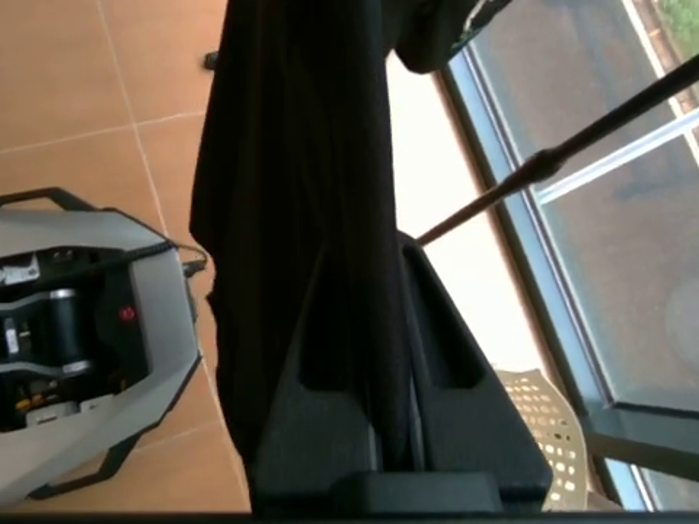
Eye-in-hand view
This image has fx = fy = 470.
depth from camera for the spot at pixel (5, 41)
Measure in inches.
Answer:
Approximately 45.1 inches.
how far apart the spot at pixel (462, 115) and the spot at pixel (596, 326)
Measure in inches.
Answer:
Estimated: 29.3 inches.
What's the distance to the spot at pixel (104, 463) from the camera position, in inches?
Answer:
Close to 35.4 inches.
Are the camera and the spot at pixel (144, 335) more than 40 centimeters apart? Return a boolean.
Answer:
True
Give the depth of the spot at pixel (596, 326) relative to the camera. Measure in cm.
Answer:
Looks like 139.7 centimeters.
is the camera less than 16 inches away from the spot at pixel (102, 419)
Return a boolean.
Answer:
False
